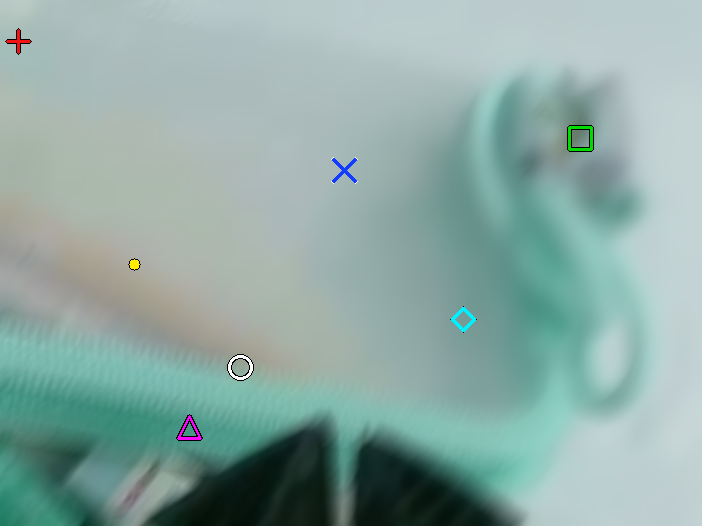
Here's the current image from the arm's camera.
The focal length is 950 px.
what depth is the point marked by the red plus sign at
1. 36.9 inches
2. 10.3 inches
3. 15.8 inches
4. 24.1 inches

2. 10.3 inches

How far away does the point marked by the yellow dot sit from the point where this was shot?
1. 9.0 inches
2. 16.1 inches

1. 9.0 inches

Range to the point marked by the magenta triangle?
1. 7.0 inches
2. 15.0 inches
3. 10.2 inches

1. 7.0 inches

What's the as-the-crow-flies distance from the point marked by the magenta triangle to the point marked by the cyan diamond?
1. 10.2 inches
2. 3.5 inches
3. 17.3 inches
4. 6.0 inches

2. 3.5 inches

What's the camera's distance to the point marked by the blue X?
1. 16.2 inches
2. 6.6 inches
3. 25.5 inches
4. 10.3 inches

4. 10.3 inches

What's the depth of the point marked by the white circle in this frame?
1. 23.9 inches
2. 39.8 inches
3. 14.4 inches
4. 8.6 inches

4. 8.6 inches

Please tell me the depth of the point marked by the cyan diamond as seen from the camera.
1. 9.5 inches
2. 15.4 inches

1. 9.5 inches

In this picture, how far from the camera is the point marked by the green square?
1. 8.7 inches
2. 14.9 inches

1. 8.7 inches

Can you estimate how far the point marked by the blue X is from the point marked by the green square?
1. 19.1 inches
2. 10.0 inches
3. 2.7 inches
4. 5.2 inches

3. 2.7 inches

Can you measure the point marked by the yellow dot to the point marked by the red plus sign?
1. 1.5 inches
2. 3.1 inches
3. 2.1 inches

2. 3.1 inches

